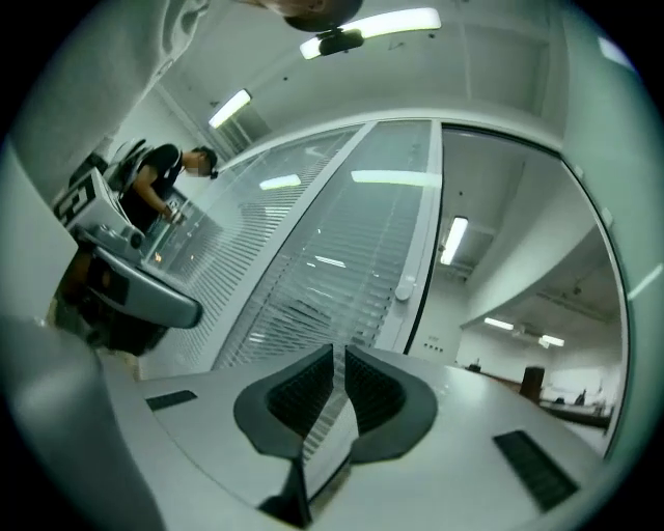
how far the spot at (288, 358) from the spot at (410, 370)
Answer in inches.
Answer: Best guess: 2.7 in.
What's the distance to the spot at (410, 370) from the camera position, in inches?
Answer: Estimated at 2.6 in.
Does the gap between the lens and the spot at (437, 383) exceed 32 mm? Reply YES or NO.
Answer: YES
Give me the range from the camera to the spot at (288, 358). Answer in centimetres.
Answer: Maybe 8.3 cm.
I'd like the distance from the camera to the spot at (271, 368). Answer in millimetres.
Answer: It's 71 mm away.
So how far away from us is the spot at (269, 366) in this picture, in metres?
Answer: Its depth is about 0.073 m.
